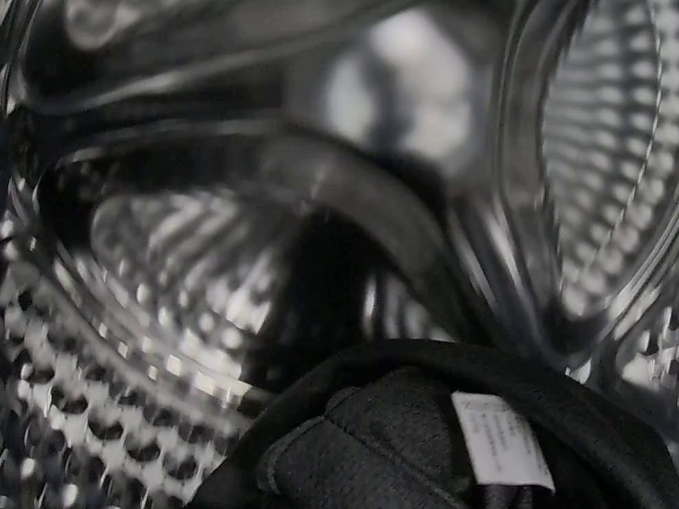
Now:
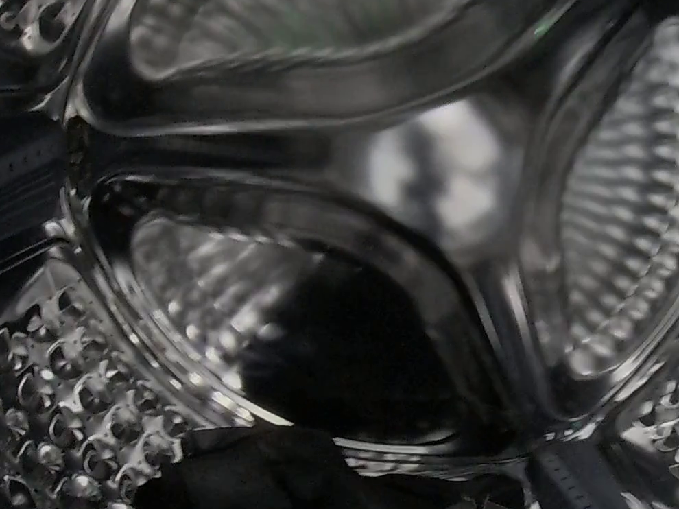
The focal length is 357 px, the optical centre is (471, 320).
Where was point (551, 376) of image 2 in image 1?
[545, 318]
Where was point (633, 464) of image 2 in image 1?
[637, 403]
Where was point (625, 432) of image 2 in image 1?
[625, 369]
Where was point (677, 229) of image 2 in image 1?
[662, 151]
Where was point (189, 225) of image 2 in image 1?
[148, 198]
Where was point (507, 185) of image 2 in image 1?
[478, 105]
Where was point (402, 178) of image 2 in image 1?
[363, 106]
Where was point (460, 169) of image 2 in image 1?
[426, 91]
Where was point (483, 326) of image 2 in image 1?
[469, 267]
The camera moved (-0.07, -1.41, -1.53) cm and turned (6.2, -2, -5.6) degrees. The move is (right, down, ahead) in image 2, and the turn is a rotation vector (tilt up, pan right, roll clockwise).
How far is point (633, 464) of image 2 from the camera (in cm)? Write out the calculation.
In image 1: (637, 403)
Lens distortion: too large to triangulate
Depth by eye ≈ 26.4 cm
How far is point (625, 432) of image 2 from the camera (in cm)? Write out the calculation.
In image 1: (625, 369)
Lens distortion: too large to triangulate
Depth by eye ≈ 28.9 cm
